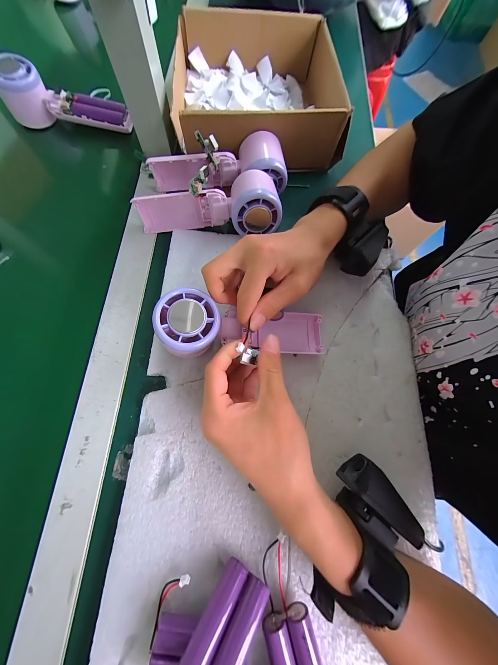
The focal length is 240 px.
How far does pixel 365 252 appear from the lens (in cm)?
24.7

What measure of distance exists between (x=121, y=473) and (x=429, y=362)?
31.6cm

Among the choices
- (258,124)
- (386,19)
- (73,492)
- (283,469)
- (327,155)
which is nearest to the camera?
(283,469)

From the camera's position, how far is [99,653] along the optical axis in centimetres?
17.6

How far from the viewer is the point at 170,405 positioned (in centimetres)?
22.9

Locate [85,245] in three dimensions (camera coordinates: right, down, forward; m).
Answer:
(-0.460, -0.245, 0.646)

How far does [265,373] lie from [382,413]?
5.69 inches

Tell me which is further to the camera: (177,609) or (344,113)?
(344,113)

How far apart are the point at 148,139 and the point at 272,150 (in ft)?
0.538

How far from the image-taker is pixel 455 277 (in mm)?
213

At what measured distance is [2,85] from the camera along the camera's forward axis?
28.3cm

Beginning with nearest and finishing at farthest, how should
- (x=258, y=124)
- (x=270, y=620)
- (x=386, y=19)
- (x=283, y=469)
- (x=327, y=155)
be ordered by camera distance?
(x=283, y=469)
(x=270, y=620)
(x=258, y=124)
(x=327, y=155)
(x=386, y=19)

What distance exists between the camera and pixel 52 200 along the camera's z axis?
1.912ft

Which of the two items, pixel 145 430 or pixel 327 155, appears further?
pixel 327 155

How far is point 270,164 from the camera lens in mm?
267

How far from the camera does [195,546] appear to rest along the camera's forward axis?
201 mm

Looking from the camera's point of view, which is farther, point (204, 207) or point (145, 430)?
point (204, 207)

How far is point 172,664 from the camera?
0.548 ft

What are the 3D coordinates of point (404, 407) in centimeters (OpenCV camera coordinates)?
(15.9, 7.6, 24.6)

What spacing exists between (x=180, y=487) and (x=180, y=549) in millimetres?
45

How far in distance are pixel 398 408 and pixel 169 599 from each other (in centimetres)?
25.8

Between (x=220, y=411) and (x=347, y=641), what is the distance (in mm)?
210

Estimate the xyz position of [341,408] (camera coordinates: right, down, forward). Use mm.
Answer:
(94, 77, 243)
